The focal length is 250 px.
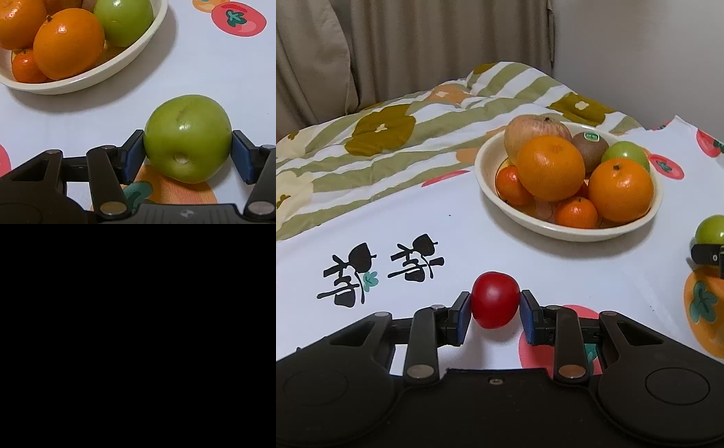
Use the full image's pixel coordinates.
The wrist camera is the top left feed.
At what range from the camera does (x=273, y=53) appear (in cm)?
20.7

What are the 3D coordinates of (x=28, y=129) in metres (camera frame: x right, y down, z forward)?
(-0.097, 0.018, 0.206)

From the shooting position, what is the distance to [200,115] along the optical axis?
119 millimetres

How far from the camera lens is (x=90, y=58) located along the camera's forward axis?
18.2 cm

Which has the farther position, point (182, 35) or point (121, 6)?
point (182, 35)

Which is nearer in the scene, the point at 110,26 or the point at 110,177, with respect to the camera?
the point at 110,177

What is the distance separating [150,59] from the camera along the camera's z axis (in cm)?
22.5

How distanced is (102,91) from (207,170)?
12.2 cm

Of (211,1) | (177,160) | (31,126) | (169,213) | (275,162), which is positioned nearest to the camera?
(169,213)

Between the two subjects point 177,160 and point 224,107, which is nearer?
point 177,160

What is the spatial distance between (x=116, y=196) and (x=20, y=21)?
181 mm

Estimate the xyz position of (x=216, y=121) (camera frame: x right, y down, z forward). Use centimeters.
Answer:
(3.8, 0.5, 11.9)

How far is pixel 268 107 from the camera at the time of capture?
179mm

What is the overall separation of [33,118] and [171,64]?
0.133m

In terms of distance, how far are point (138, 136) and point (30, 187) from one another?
0.074 meters

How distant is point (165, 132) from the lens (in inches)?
4.78

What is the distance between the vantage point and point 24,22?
0.191 m

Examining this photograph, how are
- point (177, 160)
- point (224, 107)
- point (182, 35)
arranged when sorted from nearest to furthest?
1. point (177, 160)
2. point (224, 107)
3. point (182, 35)

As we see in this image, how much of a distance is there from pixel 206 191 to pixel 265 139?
0.058 meters

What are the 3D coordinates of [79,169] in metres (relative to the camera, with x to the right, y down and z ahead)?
(-0.024, 0.024, 0.099)

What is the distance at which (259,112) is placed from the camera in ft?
0.585

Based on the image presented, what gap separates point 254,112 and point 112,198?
0.148 metres

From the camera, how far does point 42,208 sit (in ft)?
0.200
